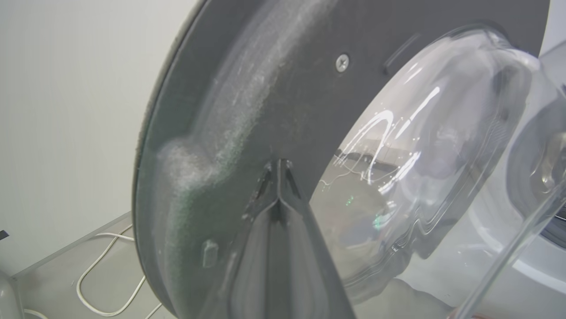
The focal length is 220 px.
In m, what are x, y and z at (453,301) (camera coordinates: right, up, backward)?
(0.410, -0.349, -0.488)

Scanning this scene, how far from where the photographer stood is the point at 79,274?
655mm

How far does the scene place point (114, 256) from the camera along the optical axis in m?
0.71

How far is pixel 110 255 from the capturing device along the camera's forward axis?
71.3cm

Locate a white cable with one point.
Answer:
(93, 264)

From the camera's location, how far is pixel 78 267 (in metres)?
0.68

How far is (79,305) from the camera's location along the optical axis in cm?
57.2

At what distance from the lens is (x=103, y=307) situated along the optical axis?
0.57 metres

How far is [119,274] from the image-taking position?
25.65 inches

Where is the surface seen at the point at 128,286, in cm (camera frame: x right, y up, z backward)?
(-44.9, -39.1, -61.8)

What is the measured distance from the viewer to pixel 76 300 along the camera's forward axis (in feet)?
1.91
